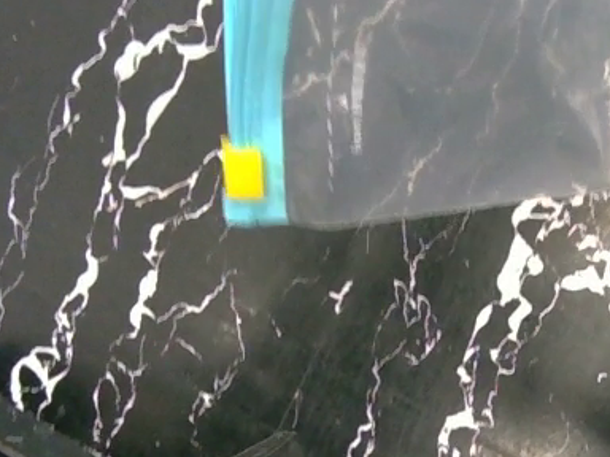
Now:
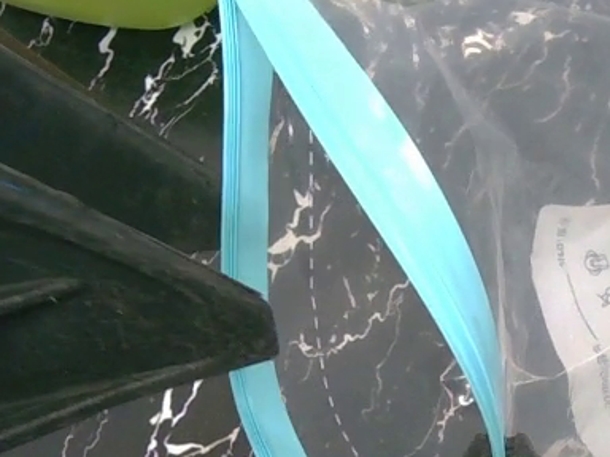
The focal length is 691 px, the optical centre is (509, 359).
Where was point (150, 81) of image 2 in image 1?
out of view
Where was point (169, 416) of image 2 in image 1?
[122, 158]
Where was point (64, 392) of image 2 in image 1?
moved
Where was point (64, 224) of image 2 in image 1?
moved
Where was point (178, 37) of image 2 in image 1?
out of view
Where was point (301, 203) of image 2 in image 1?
out of view
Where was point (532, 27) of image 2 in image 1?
out of view
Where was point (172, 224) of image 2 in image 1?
out of view
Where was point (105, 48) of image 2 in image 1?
out of view
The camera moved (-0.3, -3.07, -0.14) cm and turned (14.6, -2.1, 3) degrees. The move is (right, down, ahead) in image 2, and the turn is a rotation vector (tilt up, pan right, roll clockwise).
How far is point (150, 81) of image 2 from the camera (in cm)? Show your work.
In image 1: out of view, so can't triangulate
Depth ≈ 41.0 cm
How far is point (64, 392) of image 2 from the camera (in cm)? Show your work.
In image 1: it moved, so can't triangulate
Depth ≈ 12.0 cm
